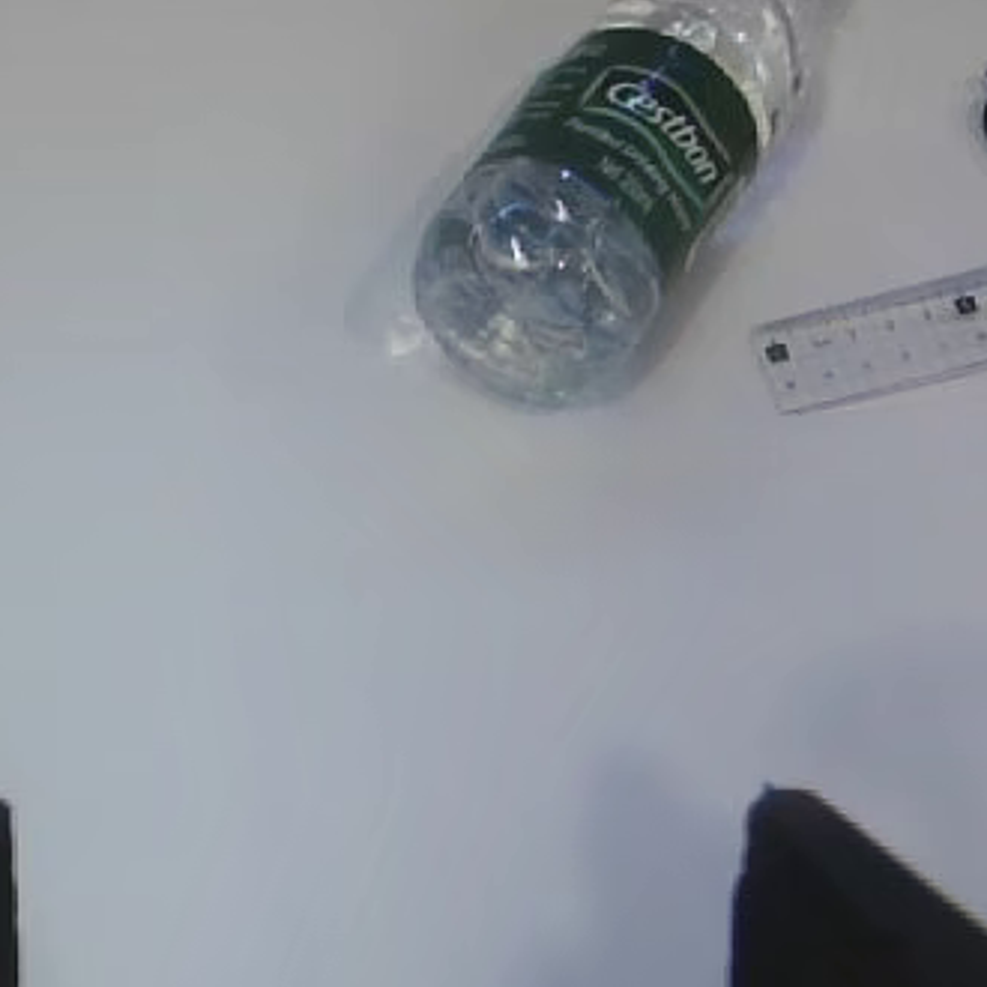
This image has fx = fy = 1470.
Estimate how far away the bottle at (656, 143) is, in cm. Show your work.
True size: about 5.8 cm
Endpoints: (553, 67), (733, 201)
Size in pixels = sqrt((733 - 553)^2 + (201 - 67)^2) = 224 px
Distance from the camera = focal length * true size / size in pixels = 1470 * 5.8 / 224 = 38.1 cm
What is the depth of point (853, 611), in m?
0.356
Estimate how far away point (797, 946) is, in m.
0.105
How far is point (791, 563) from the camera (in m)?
0.363
